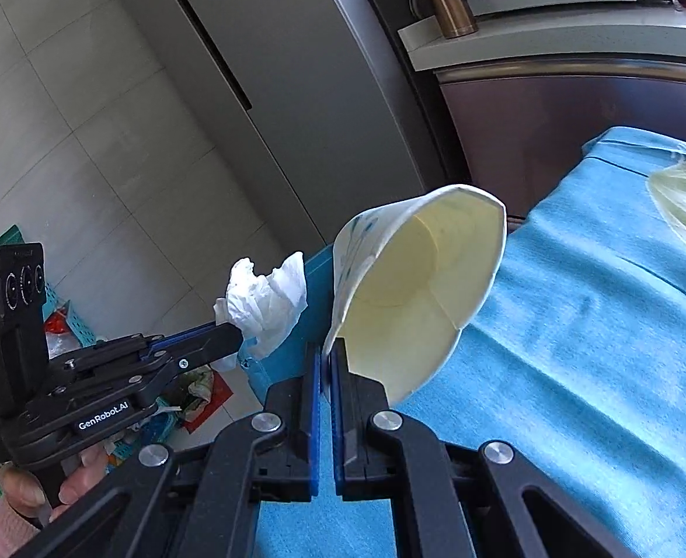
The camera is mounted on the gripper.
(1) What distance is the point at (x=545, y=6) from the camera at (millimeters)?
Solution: 457 millimeters.
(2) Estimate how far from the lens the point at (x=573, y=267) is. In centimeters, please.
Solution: 19.1 centimeters.
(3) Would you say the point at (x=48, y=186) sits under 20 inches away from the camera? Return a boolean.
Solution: False
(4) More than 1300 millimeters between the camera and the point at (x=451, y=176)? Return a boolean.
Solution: False
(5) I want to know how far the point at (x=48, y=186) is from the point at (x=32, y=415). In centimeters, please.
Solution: 129.5 centimeters.
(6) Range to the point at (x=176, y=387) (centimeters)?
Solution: 129.9 centimeters.
